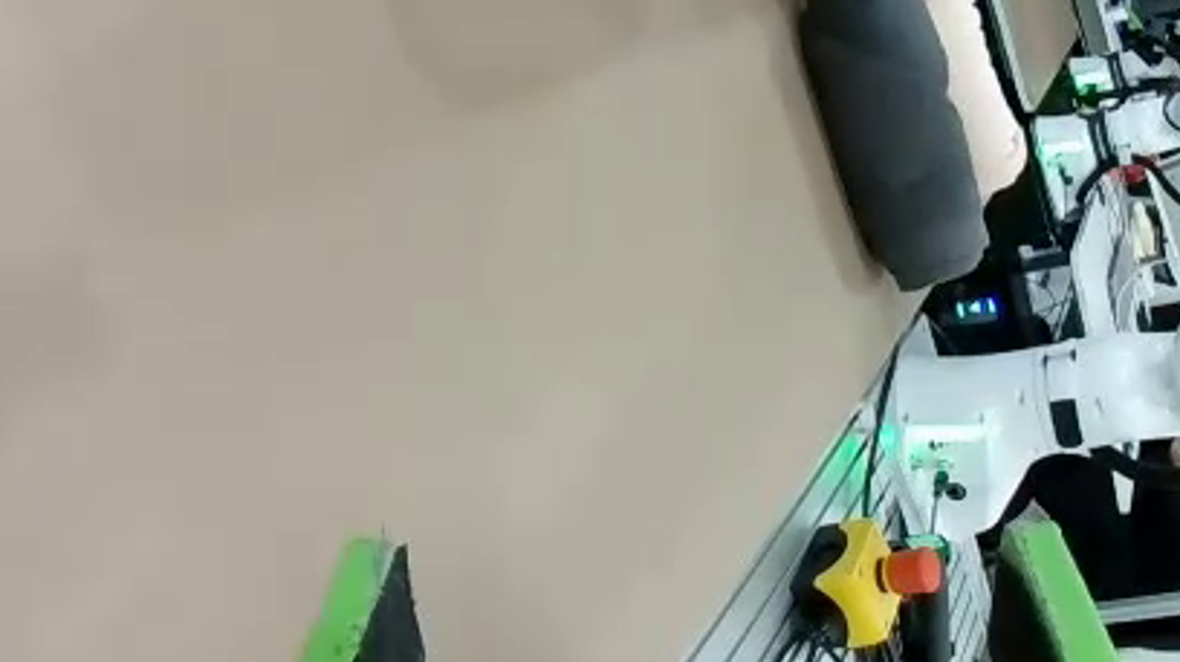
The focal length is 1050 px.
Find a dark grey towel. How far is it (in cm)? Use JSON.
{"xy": [869, 33], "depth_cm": 60.2}
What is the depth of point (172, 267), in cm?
23.8
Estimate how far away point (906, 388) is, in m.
1.059
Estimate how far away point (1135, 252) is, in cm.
276.0
